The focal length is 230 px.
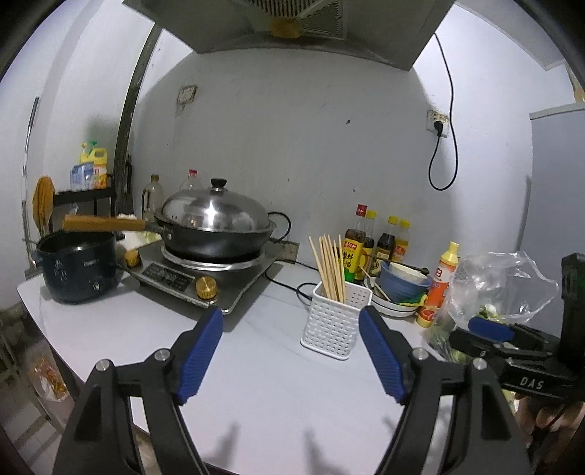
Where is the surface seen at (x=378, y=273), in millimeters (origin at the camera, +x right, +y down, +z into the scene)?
(295, 80, 701)

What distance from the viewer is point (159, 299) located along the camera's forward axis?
451 mm

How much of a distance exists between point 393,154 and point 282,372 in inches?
28.93

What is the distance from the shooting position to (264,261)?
576 millimetres

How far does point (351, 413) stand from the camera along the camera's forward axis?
261 mm

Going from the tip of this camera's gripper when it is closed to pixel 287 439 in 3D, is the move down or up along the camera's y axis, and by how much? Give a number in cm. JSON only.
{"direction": "down", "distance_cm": 21.0}

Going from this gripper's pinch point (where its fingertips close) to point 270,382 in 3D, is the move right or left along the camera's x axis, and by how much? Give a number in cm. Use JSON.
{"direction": "left", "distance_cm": 3.0}

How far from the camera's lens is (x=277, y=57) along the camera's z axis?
641 millimetres

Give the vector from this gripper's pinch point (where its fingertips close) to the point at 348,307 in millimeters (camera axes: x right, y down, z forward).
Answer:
(97, 60, 216)

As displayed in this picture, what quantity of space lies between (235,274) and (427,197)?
2.264 ft

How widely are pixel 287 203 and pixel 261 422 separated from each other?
0.684 meters

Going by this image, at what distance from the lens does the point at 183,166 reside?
828 mm

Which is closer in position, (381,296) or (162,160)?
(381,296)

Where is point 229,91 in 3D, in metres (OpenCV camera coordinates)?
(-0.239, -0.627, 0.712)

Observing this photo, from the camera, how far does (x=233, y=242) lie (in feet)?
1.520

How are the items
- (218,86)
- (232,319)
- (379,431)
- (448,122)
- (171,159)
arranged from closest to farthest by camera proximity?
1. (379,431)
2. (232,319)
3. (448,122)
4. (218,86)
5. (171,159)

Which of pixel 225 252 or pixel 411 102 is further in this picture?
pixel 411 102

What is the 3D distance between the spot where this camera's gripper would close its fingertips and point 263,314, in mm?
382

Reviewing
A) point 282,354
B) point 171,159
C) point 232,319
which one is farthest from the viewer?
point 171,159

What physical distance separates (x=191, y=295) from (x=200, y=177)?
0.604 meters

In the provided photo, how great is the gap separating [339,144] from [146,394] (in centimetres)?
79.9

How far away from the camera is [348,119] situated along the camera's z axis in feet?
2.200

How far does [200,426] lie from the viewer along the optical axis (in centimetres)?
20.3

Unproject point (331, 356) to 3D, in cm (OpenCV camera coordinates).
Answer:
(7.8, 20.0, 38.1)

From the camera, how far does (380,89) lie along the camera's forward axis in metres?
0.612

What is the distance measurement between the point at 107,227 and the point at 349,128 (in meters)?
0.757

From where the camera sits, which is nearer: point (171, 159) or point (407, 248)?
point (407, 248)
